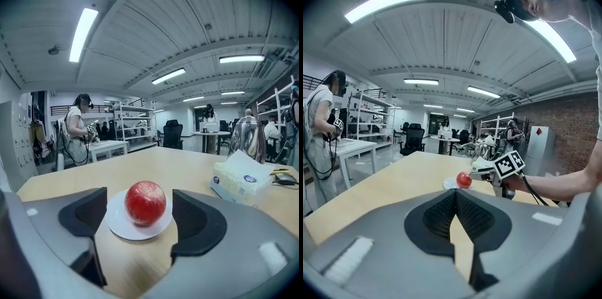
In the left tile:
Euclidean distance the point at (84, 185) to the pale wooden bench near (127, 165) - 222 mm.
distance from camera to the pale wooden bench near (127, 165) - 442 mm.
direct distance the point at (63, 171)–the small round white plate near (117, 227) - 476 mm.
